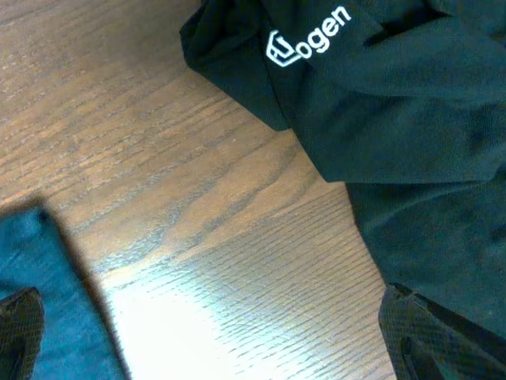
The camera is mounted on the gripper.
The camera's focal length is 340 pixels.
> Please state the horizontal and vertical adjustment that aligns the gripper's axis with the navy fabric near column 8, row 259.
left: 136 millimetres / down: 67 millimetres
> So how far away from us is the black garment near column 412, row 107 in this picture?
206 millimetres
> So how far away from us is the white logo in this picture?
200 millimetres
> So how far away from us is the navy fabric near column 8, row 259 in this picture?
229 millimetres
